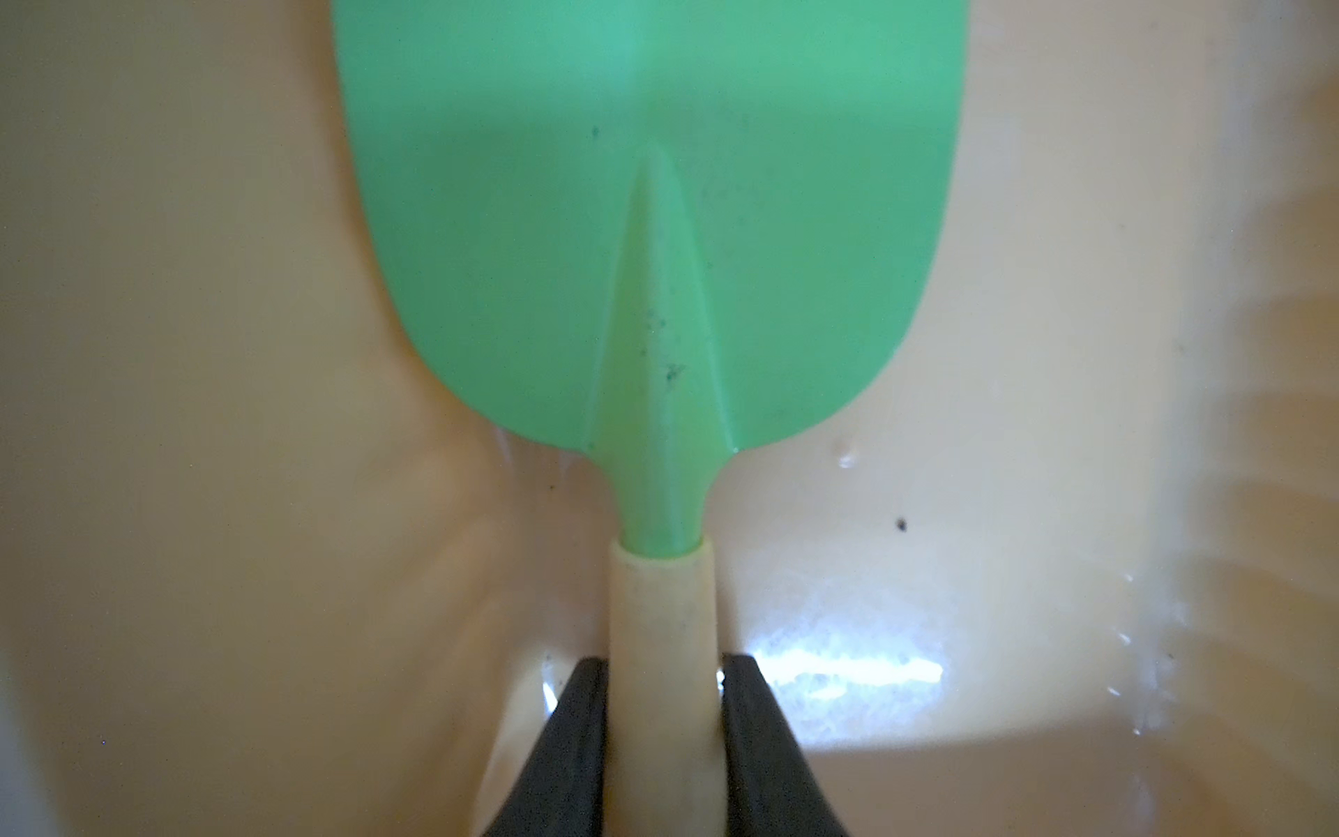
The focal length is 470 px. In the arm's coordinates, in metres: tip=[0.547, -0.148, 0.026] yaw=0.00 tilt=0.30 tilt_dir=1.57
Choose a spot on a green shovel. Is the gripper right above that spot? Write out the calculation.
Green shovel: at (653, 254)
Going straight down, the gripper lands at: (666, 681)
Offset right in the image ≈ -0.001 m
Offset up in the image ≈ 0.075 m
Image right, in the arm's axes = (cos(yaw), sin(yaw)) = (cos(0.00), sin(0.00)) = (1.000, 0.000)
Image up, in the arm's axes = (-sin(yaw), cos(yaw)) = (0.000, 1.000)
Move = offset right × image right + offset up × image up = -0.001 × (1.000, 0.000) + 0.075 × (0.000, 1.000) = (-0.001, 0.075) m
Target = tip + move = (0.547, -0.148) + (-0.001, 0.075) = (0.546, -0.073) m
Length of the move = √((-0.001)² + 0.075²) = 0.075 m
Lined up (within 0.02 m)? 0.075 ≥ 0.02, so no
